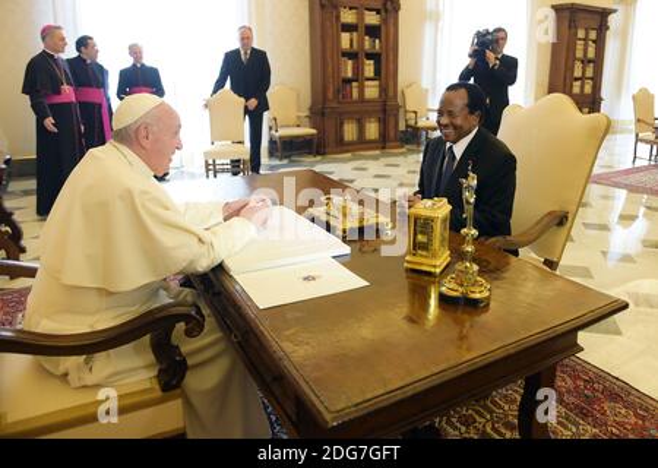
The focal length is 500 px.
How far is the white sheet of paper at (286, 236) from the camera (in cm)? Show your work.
Edges: (225, 266), (348, 245)
Physical span ≈ 38.6 cm
Apparent span = √((348 - 225)² + (266 - 245)²) = 125 px
Depth = focal length × physical span / apparent span = 500 × 38.6 / 125 = 154.4 cm
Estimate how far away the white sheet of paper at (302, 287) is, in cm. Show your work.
Edges: (247, 294), (357, 275)
Physical span ≈ 29.8 cm
Apparent span = √((357 - 247)² + (294 - 275)²) = 112 px
Depth = focal length × physical span / apparent span = 500 × 29.8 / 112 = 133.0 cm
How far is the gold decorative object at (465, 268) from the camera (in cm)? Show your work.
Edges: (474, 173), (449, 299)
Physical span ≈ 31.4 cm
Apparent span = √((474 - 449)² + (299 - 173)²) = 128 px
Depth = focal length × physical span / apparent span = 500 × 31.4 / 128 = 122.7 cm
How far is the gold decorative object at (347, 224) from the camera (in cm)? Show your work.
Edges: (303, 214), (390, 217)
Physical span ≈ 32.6 cm
Apparent span = √((390 - 303)² + (217 - 214)²) = 87 px
Depth = focal length × physical span / apparent span = 500 × 32.6 / 87 = 187.4 cm
